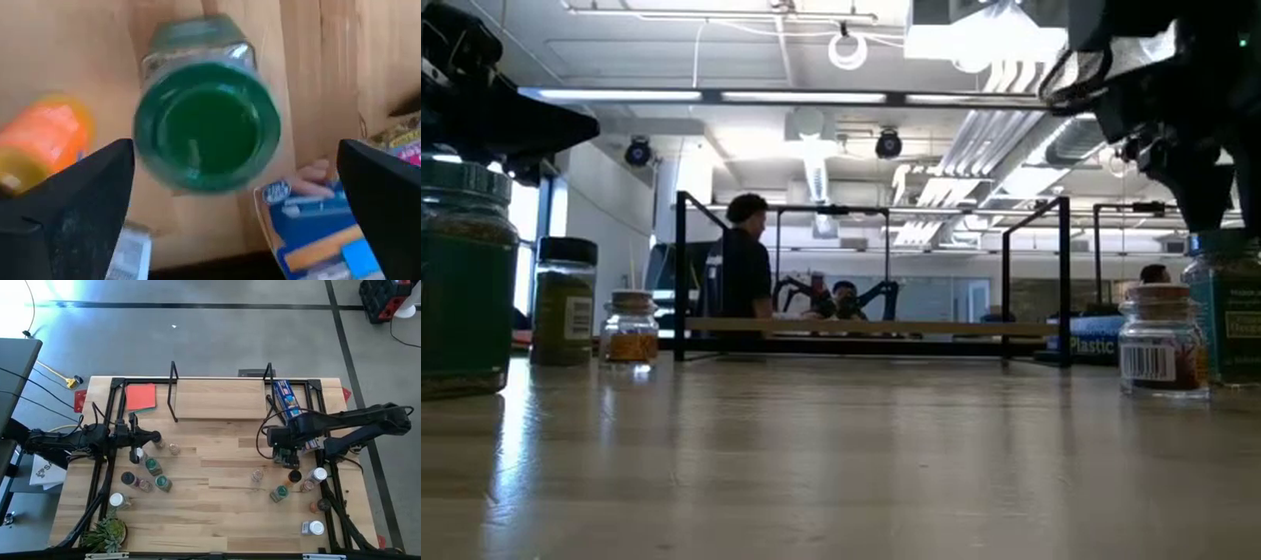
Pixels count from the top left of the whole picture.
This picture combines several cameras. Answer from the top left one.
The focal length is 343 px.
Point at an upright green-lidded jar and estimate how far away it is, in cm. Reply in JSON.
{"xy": [207, 122], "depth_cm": 10.7}
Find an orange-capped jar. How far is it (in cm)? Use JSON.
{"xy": [30, 145], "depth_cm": 15.5}
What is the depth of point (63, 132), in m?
0.177
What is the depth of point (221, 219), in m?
0.249
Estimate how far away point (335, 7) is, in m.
0.198
